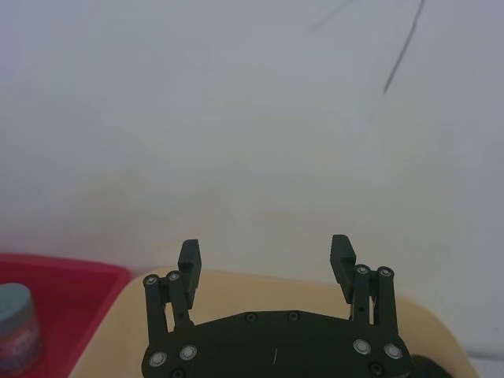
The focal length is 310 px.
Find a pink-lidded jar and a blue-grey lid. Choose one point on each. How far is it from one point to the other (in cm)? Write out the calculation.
Pink-lidded jar: pixel (20, 335), depth: about 28.8 cm
Blue-grey lid: pixel (16, 305), depth: about 28.3 cm
Difference in the image plane: about 3.0 cm
Depth difference = 28.8 - 28.3 = 0.5 cm
Straight-line distance = sqrt(difference in the image plane^2 + depth difference^2) = sqrt(3.0^2 + 0.5^2) = 3.0 cm
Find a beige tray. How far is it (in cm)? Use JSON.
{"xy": [113, 354], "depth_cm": 29.8}
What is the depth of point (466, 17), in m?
0.22
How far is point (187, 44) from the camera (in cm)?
24.9
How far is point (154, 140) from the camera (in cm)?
30.3
